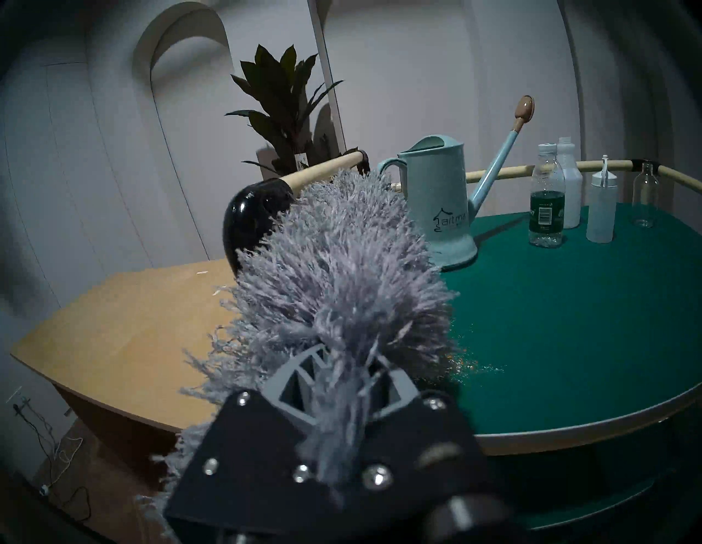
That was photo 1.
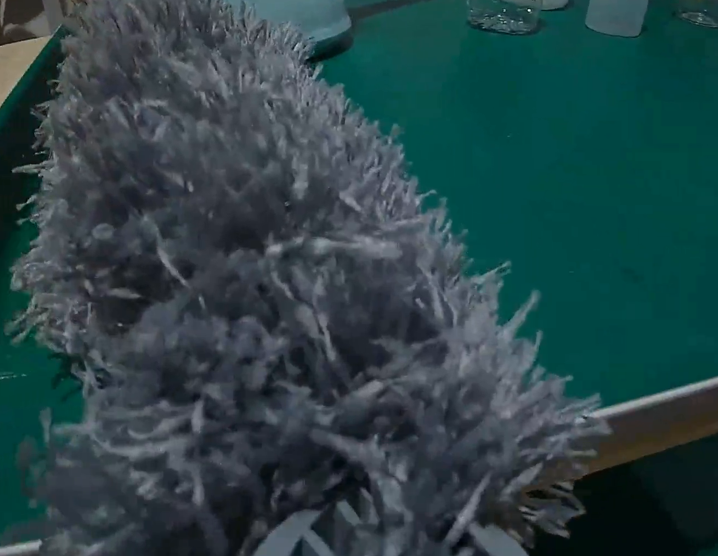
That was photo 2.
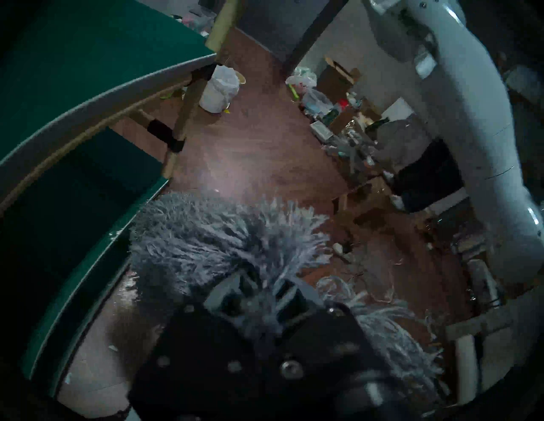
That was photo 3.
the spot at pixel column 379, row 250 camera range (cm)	187
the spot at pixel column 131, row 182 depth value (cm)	42
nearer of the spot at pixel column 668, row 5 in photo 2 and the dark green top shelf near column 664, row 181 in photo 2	dark green top shelf near column 664, row 181 in photo 2
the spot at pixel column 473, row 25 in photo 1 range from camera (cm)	109
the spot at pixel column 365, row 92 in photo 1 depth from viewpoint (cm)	145
